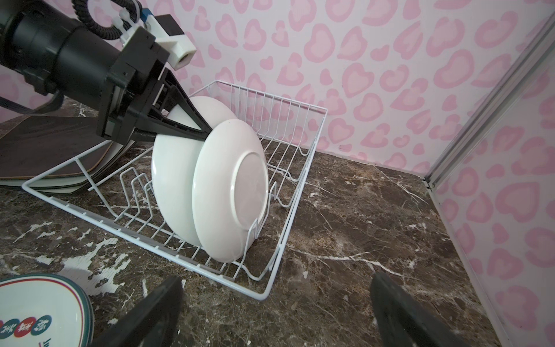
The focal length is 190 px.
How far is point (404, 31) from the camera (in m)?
0.407
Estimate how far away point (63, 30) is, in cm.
14.8
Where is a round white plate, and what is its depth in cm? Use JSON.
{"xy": [230, 181], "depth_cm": 24.0}
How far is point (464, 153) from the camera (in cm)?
49.5
